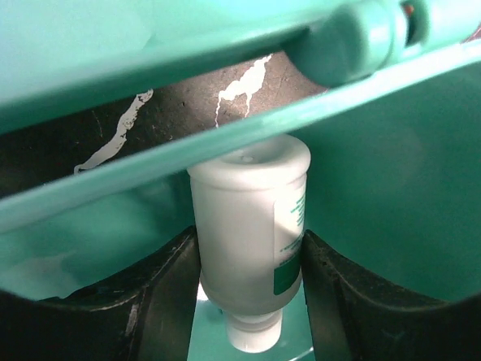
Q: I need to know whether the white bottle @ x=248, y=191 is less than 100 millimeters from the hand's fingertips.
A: Yes.
